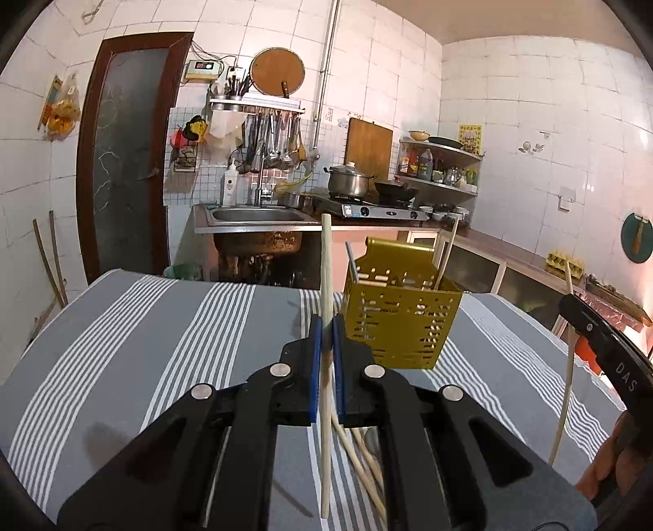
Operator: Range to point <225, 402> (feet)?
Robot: Approx. 0.2 feet.
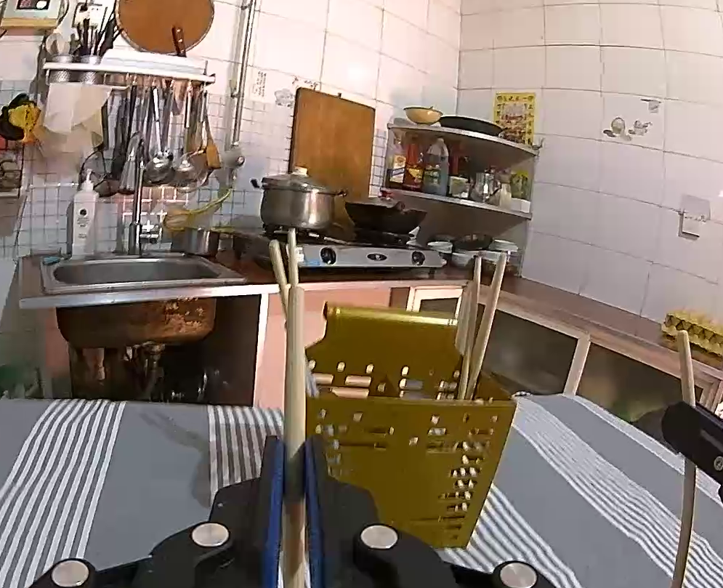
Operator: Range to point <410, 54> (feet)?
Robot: Approx. 6.9 feet.
